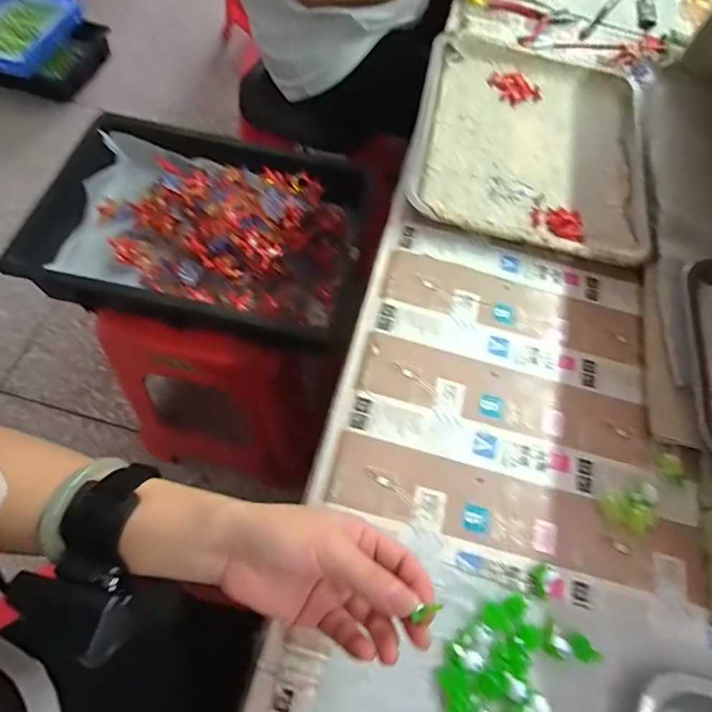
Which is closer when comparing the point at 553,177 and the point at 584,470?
the point at 584,470

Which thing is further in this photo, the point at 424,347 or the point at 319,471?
the point at 424,347

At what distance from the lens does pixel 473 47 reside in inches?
24.83

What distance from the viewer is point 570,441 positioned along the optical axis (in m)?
0.422

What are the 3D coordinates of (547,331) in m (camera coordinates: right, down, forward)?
(0.180, -0.023, 0.469)

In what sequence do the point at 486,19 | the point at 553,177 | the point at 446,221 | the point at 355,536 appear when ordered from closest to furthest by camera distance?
the point at 355,536, the point at 446,221, the point at 553,177, the point at 486,19

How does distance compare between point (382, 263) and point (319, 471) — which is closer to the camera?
point (319, 471)

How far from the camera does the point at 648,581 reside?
378mm

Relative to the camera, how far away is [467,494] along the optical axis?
0.391m

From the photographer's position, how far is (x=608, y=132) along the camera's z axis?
59.8 cm

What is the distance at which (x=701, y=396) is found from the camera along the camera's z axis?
42.2 cm

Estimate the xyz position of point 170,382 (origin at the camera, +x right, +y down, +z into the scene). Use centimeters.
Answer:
(-43.8, 6.4, 117.5)

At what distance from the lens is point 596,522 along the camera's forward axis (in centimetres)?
39.2

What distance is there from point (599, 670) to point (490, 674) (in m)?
0.079

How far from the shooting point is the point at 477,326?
46.1cm

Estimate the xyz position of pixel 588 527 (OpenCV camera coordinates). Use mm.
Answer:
(183, 135, 390)

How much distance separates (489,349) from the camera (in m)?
0.451

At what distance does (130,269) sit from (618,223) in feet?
2.179

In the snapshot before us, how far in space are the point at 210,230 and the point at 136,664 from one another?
0.514 meters

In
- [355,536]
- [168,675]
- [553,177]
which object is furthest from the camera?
[553,177]

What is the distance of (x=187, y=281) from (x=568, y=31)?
2.092 feet

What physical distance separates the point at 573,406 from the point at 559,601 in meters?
0.159

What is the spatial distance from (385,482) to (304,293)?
1.350 feet
